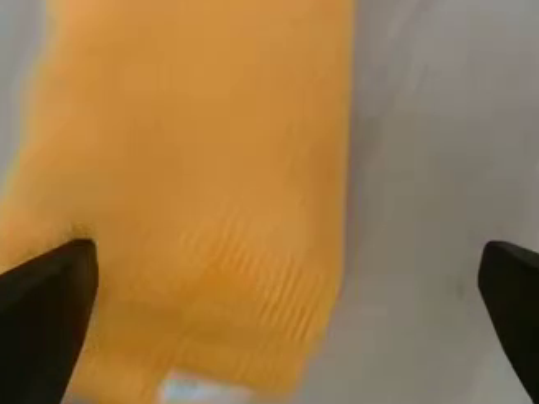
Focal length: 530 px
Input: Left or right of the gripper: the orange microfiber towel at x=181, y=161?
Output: left
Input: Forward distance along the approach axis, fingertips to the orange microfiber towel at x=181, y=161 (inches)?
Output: 0.9 in
